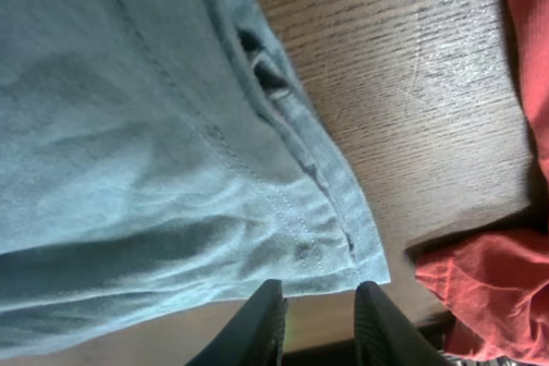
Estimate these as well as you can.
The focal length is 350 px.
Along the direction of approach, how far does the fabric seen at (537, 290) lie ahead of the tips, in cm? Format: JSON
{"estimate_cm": 6.7}
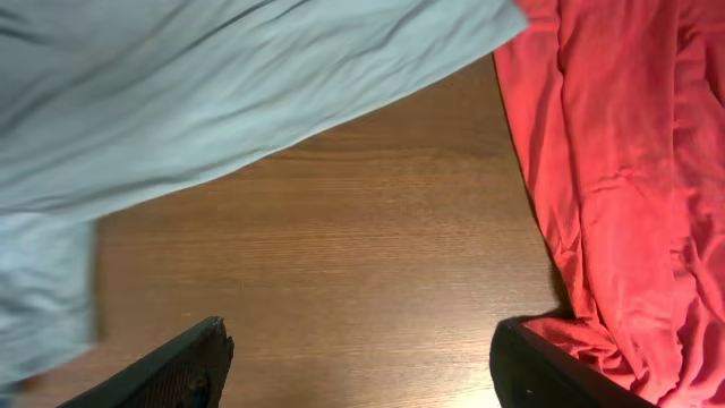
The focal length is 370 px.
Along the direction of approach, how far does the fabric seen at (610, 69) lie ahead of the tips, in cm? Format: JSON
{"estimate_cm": 31.6}
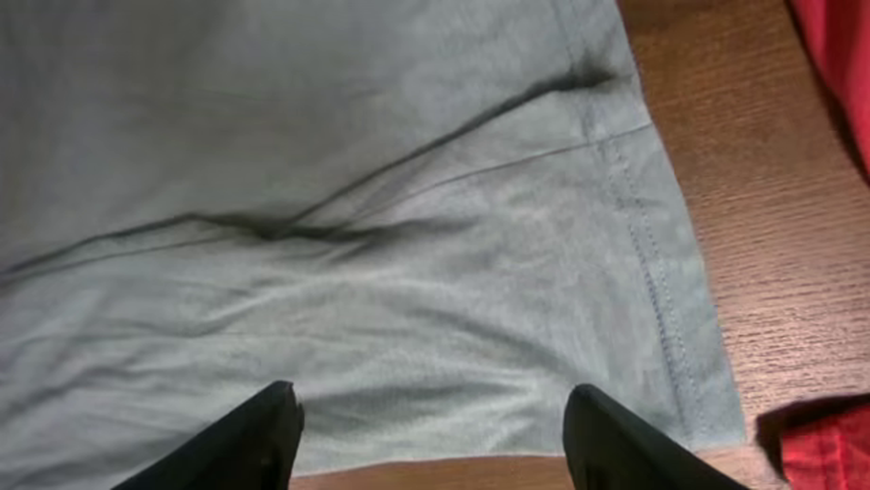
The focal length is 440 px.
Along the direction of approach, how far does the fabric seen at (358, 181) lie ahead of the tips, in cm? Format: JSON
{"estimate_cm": 11.3}
